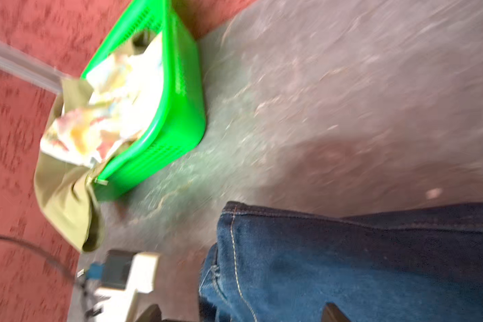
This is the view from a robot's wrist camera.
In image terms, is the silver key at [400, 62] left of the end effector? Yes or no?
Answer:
I'd need a view that shows the silver key, and this one doesn't.
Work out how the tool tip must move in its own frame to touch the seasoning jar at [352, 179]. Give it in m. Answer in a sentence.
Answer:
I don't see the seasoning jar anywhere in the frame.
